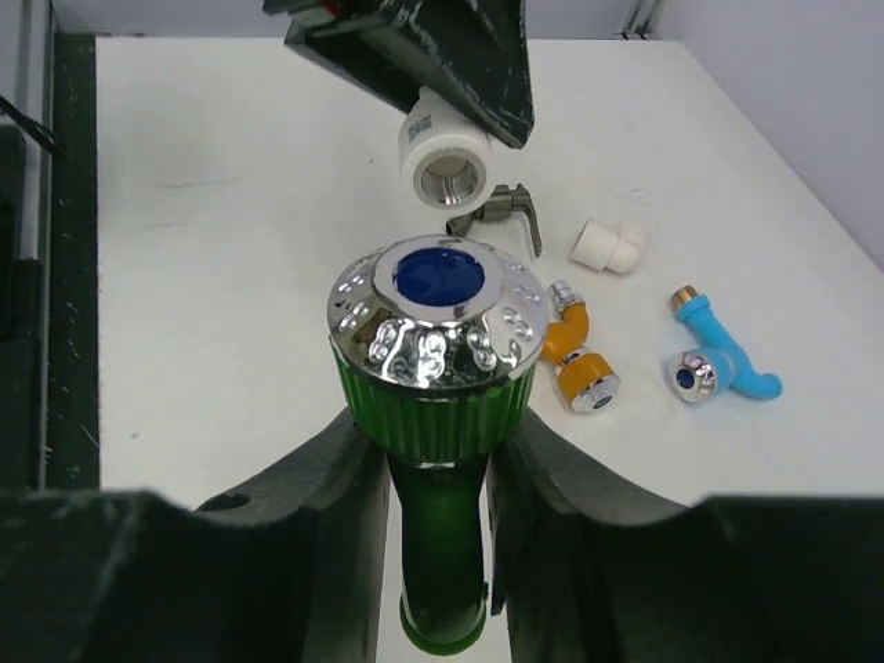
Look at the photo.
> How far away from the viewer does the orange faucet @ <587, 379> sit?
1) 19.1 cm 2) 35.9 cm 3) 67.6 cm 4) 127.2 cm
2
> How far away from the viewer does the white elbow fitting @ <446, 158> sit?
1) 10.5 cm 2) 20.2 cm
2
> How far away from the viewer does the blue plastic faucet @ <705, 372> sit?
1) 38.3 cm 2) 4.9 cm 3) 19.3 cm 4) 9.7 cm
1
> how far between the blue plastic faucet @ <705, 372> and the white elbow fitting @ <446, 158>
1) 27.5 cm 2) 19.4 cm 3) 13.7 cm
1
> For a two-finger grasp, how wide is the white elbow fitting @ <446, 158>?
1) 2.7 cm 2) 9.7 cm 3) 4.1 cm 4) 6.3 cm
3
